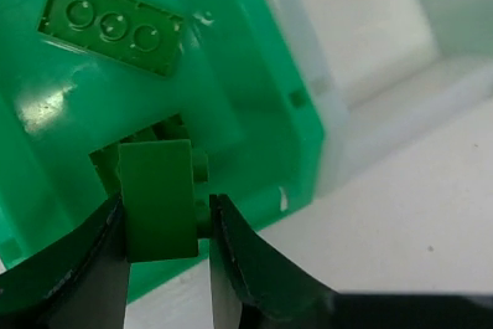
the on-screen vertical direction for getting the white bin @ x=489, y=5 to the green brick @ x=157, y=194 is down
Compared with the jaws, the white bin @ x=489, y=5 is further to the right in the image.
Since the white bin @ x=489, y=5 won't move, the green brick @ x=157, y=194 must go to the right in the image to meet it.
the depth move for the green brick @ x=157, y=194 to reach the white bin @ x=489, y=5, relative to the camera, is farther
